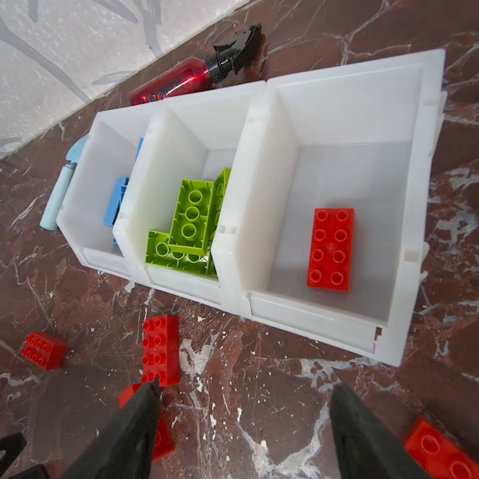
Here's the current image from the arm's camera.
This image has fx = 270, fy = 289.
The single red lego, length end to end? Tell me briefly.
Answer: close to 6.3 centimeters
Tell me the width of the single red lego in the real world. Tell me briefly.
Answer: I'd say 3.1 centimeters.
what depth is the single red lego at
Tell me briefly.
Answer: 21.7 centimeters.
